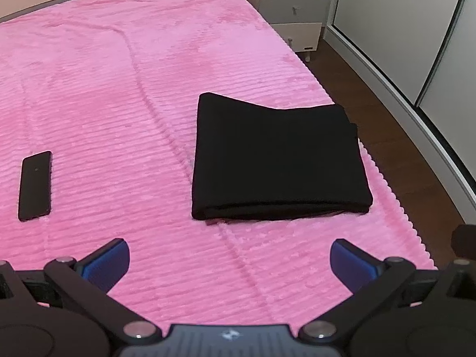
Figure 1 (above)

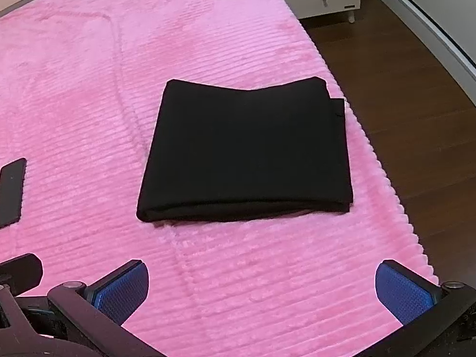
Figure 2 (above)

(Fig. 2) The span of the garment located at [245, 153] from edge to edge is 33.2 cm.
